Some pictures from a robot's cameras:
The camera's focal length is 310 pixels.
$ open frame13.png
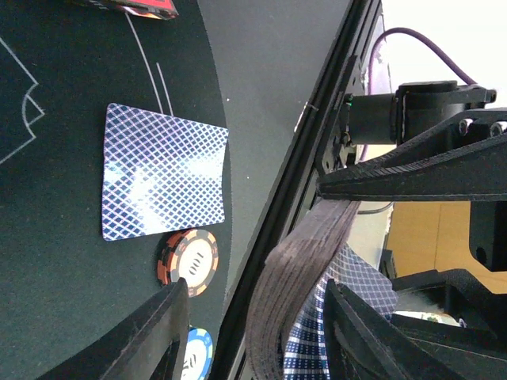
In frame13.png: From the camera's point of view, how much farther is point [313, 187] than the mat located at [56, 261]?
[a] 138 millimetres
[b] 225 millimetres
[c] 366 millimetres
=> [b]
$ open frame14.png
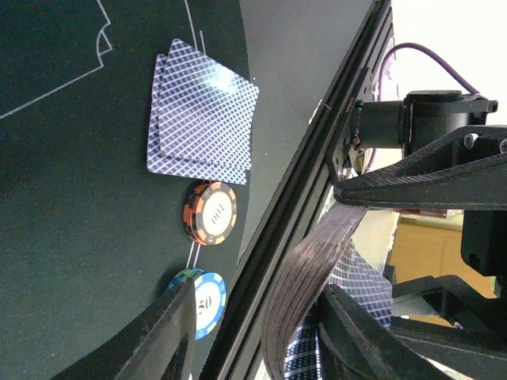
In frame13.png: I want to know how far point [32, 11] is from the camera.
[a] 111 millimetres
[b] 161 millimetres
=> [a]
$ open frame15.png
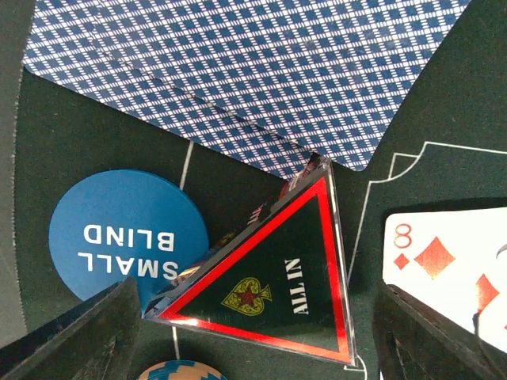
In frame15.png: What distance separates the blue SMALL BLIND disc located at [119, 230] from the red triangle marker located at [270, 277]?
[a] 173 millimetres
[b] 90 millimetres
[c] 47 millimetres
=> [c]
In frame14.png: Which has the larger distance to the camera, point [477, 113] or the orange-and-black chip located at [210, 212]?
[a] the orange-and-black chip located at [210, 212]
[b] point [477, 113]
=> [b]
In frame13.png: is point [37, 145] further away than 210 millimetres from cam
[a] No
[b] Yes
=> [a]
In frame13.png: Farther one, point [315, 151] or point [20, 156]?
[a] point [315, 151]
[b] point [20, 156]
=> [a]
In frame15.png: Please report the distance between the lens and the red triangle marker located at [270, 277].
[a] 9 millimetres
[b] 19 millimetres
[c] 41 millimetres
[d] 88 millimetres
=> [d]
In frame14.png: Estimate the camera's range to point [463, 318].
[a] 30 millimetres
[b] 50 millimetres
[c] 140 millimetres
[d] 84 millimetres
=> [c]
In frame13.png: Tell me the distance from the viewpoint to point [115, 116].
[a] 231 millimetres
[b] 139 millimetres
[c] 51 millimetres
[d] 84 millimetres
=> [b]
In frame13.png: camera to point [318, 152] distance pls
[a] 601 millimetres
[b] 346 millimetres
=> [b]
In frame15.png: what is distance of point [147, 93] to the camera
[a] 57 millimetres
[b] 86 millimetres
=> [b]
